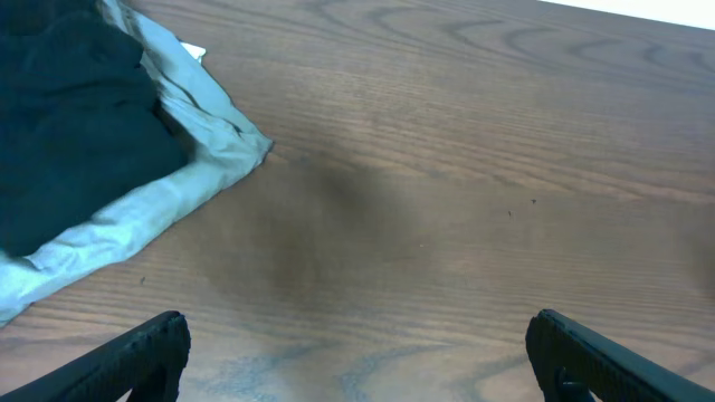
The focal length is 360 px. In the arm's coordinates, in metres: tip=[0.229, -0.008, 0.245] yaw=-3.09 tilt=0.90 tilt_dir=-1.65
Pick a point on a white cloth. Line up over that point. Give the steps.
White cloth: pixel (97, 243)
Spot straight below the gripper: (310, 356)
Offset right in the image: about -0.188 m
Offset up in the image: about 0.085 m
Image right, in the arm's axes = (cos(yaw), sin(yaw)) = (cos(-3.09), sin(-3.09)) = (-0.999, -0.052)
Image up, in the arm's axes = (-sin(yaw), cos(yaw)) = (0.052, -0.999)
Move = offset right * image right + offset up * image up = -0.188 * (-0.999, -0.052) + 0.085 * (0.052, -0.999) = (0.192, -0.075) m
Goal = tip + move = (0.229, -0.008) + (0.192, -0.075) = (0.421, -0.083) m
Length of the move = sqrt(0.192^2 + (-0.075)^2) = 0.206 m
Lined up to begin with (within 0.02 m)? 0.206 >= 0.02, so no
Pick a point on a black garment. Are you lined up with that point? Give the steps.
Black garment: pixel (87, 144)
Spot straight below the gripper: (310, 356)
Offset right in the image: about -0.191 m
Offset up in the image: about 0.152 m
Image right, in the arm's axes = (cos(yaw), sin(yaw)) = (cos(-3.09), sin(-3.09)) = (-0.999, -0.052)
Image up, in the arm's axes = (-sin(yaw), cos(yaw)) = (0.052, -0.999)
Move = offset right * image right + offset up * image up = -0.191 * (-0.999, -0.052) + 0.152 * (0.052, -0.999) = (0.199, -0.142) m
Goal = tip + move = (0.229, -0.008) + (0.199, -0.142) = (0.428, -0.150) m
Length of the move = sqrt(0.199^2 + (-0.142)^2) = 0.244 m
Lined up (within 0.02 m)? 0.244 >= 0.02, so no
